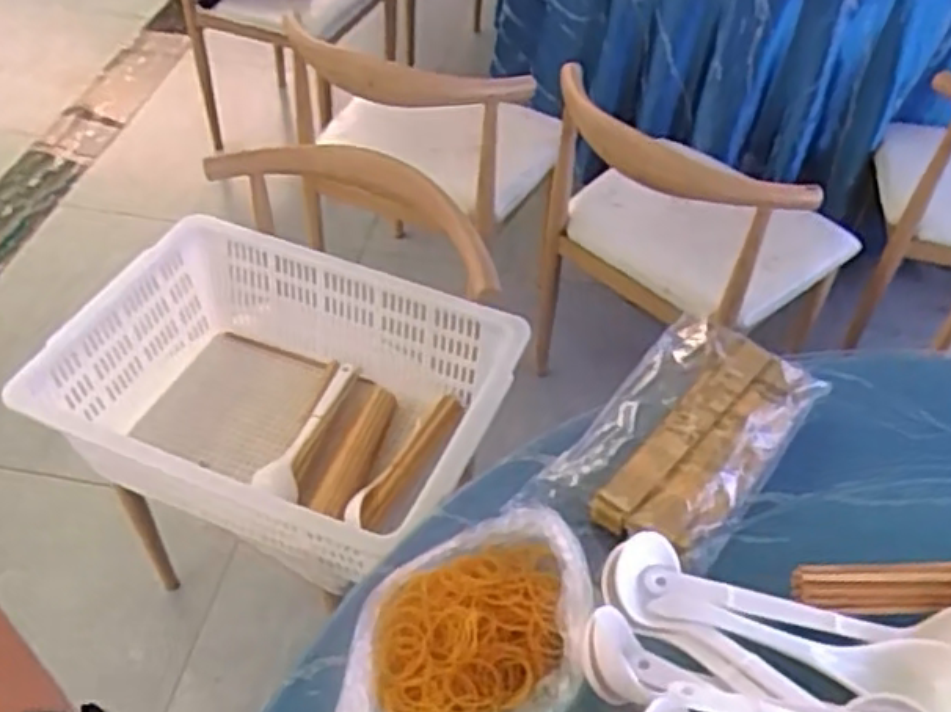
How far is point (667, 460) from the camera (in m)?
0.889
